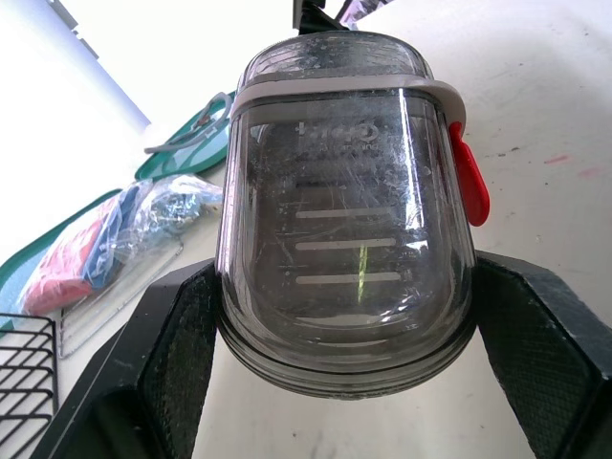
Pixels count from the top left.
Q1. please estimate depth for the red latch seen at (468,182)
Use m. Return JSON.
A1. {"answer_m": 0.108}

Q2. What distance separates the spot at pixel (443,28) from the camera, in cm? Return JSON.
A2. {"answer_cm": 41.1}

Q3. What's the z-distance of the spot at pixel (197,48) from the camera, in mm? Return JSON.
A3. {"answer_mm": 866}

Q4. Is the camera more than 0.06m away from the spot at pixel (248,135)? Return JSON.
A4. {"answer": true}

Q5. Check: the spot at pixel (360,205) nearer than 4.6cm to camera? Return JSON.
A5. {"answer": false}

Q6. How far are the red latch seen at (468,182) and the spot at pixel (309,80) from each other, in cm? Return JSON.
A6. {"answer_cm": 5.3}

